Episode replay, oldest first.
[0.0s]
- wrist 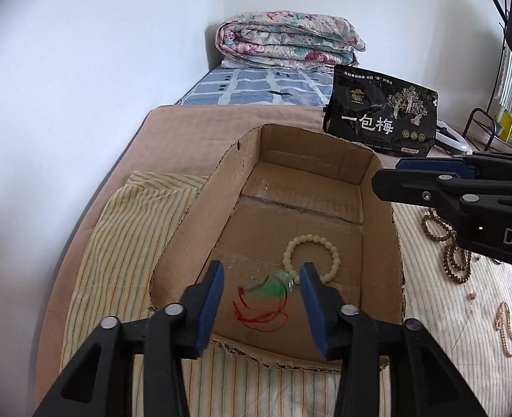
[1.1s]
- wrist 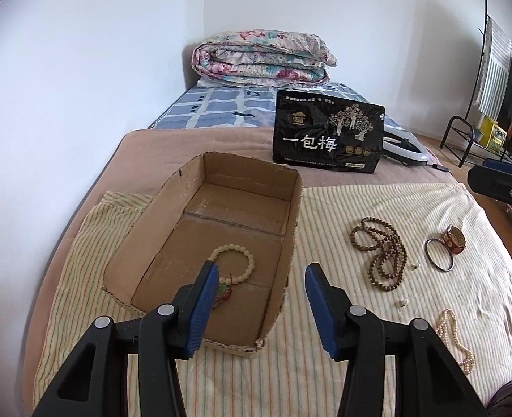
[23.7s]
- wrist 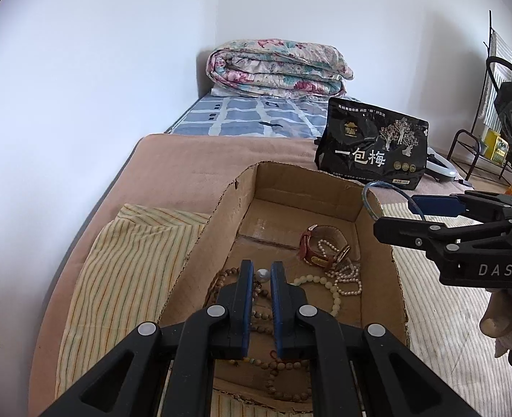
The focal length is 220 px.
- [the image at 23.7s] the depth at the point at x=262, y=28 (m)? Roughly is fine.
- approx. 1.13 m
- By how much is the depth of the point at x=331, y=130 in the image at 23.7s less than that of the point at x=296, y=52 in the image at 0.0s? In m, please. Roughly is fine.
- 0.52 m
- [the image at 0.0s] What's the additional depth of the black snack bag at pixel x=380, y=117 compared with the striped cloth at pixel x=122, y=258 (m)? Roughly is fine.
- approx. 0.13 m
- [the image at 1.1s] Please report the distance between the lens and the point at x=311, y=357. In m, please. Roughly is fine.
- approx. 0.19 m
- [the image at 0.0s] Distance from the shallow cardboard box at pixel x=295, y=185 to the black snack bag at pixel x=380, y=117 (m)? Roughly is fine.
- approx. 0.24 m
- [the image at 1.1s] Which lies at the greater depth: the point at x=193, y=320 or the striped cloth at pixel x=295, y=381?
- the striped cloth at pixel x=295, y=381
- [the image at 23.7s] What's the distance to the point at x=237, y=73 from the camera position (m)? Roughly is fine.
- approx. 0.92 m
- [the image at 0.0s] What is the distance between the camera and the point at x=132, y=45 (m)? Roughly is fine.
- approx. 0.32 m
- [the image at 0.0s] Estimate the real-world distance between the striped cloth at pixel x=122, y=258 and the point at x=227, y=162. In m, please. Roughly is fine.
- approx. 0.16 m
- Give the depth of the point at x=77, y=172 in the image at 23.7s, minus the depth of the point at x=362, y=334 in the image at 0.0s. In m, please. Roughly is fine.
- 0.20 m
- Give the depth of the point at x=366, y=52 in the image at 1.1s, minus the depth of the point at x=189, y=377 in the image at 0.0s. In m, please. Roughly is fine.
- 1.09 m
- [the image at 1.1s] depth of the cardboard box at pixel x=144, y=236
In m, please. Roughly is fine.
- approx. 0.24 m
